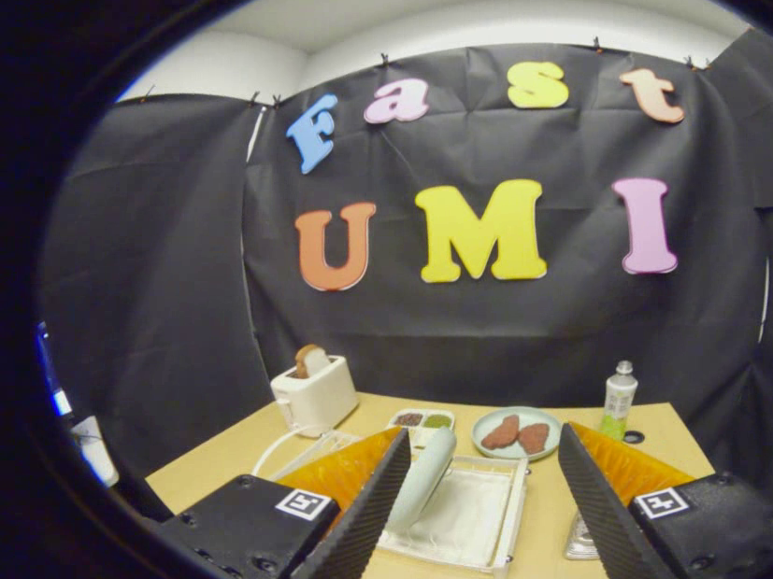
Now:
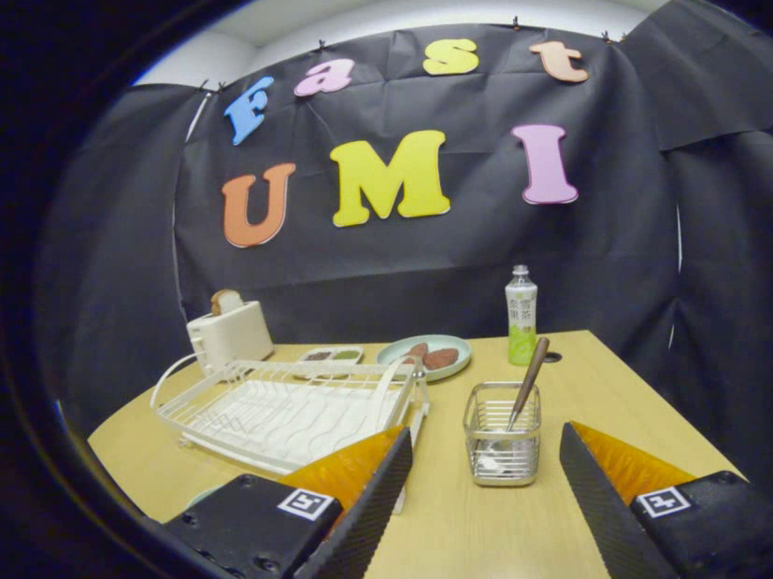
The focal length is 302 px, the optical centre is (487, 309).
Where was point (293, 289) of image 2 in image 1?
[379, 341]
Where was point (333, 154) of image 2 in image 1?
[418, 199]
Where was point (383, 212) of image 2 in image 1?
[476, 271]
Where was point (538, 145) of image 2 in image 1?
[640, 203]
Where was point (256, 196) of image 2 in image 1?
[334, 236]
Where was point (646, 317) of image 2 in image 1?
[721, 382]
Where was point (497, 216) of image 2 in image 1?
[595, 283]
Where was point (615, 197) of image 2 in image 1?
[709, 262]
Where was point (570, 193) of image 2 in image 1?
[670, 262]
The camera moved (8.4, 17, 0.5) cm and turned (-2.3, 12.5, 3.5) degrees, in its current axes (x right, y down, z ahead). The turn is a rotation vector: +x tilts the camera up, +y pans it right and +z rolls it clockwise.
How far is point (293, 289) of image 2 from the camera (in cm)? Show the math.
In image 1: (379, 341)
Lens distortion: too large to triangulate
Depth: about 78.0 cm
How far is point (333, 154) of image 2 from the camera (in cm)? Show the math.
In image 1: (418, 199)
Lens distortion: too large to triangulate
Depth: about 69.5 cm
